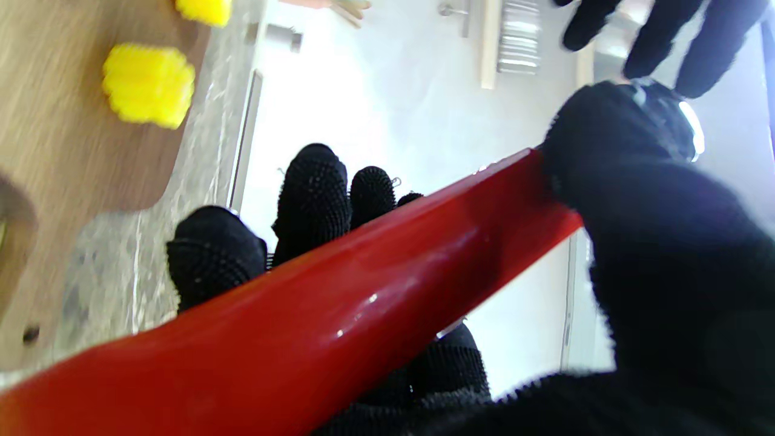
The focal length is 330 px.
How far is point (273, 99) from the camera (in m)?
0.640
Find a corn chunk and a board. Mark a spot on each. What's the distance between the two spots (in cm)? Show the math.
Corn chunk: at (148, 85), depth ≈ 19.8 cm
Board: at (54, 151), depth ≈ 16.2 cm
Difference across the image ≈ 5.2 cm
Depth difference = 19.8 - 16.2 = 3.6 cm
Straight-line distance = √(difference across the image² + depth difference²) = √(5.2² + 3.6²) = 6.3 cm
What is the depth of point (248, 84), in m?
0.542
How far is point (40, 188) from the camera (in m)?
0.156
